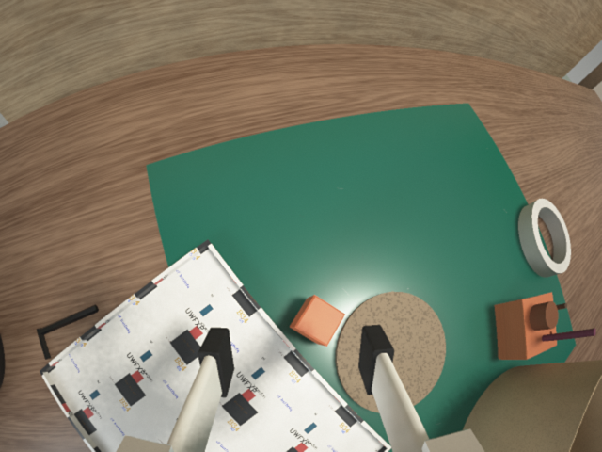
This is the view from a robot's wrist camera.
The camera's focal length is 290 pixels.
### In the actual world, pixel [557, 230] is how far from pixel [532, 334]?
0.19 m.

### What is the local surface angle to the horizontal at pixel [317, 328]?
0 degrees.

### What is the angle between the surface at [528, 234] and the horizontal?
90 degrees.

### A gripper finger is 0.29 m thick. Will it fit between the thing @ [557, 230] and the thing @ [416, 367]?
No.

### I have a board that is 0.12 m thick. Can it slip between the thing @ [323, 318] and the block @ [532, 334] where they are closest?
Yes.

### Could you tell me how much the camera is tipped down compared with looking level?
68 degrees.

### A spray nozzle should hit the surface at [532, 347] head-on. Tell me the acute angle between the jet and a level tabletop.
90 degrees.

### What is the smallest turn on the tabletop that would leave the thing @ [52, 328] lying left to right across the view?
27 degrees.

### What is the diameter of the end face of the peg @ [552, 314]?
0.03 m.

